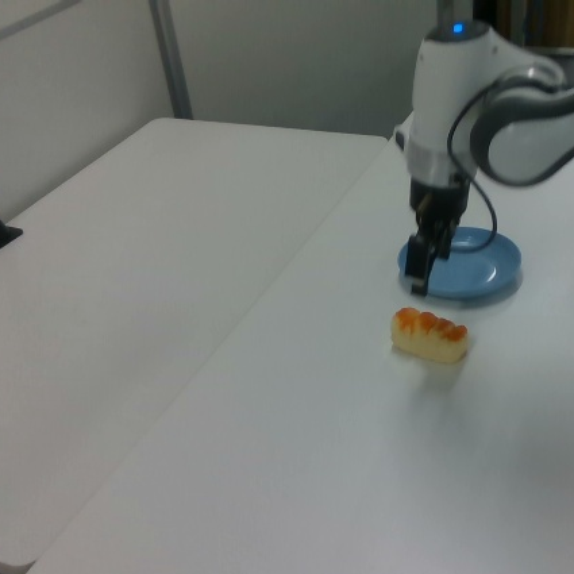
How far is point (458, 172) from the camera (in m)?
0.970
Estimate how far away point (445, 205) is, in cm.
100.7
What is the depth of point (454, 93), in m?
0.903
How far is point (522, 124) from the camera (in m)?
0.825
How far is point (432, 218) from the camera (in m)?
1.020
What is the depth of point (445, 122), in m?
0.928
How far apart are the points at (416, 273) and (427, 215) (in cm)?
7.5
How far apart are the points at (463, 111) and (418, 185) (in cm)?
11.9
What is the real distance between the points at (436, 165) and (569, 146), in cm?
17.8
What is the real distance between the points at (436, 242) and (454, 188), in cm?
8.1
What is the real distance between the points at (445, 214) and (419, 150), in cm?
9.1
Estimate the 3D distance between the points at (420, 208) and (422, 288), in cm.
10.9
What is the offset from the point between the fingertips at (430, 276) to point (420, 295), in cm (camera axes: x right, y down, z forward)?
-1.6, 2.8, -4.7
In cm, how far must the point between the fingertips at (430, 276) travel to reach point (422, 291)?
5.7
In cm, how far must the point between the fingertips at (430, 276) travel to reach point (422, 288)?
6.0
